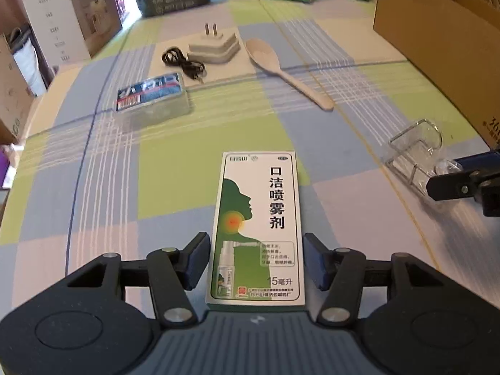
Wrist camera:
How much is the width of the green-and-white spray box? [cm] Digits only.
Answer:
5.2
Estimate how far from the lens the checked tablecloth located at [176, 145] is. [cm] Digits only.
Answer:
25.9
